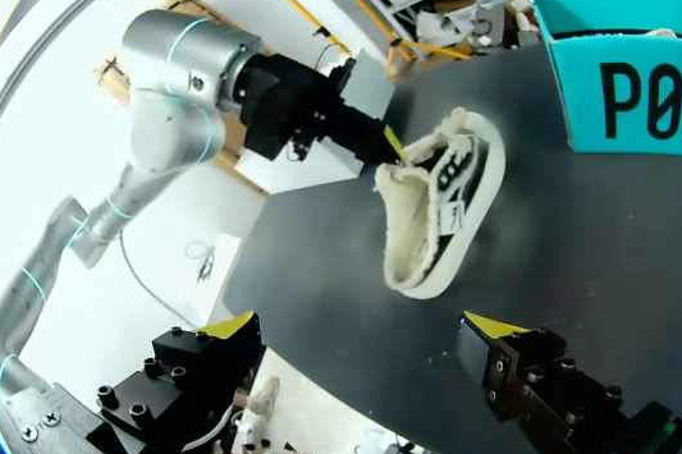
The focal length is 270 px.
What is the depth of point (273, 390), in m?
1.398
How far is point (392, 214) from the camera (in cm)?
31.9
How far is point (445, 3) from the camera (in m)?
1.676
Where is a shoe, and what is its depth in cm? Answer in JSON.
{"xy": [438, 195], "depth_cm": 26.6}
